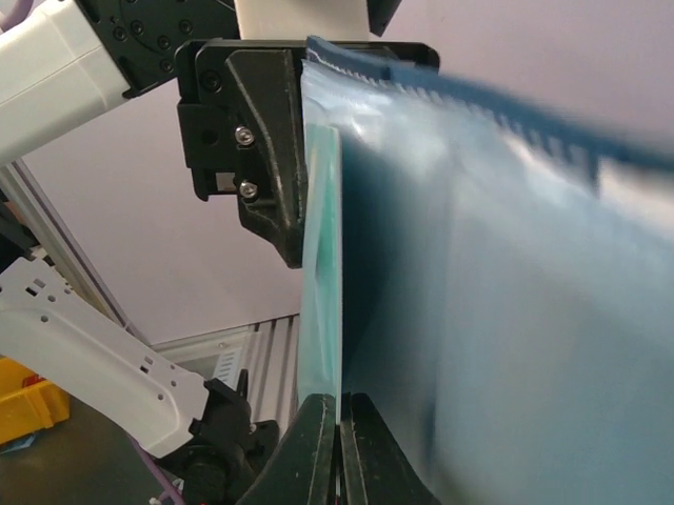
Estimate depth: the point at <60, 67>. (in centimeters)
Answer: 23.4cm
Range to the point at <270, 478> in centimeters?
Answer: 6.0cm
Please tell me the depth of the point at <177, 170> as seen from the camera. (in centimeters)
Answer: 61.5cm
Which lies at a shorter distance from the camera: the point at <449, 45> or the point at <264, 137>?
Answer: the point at <264, 137>
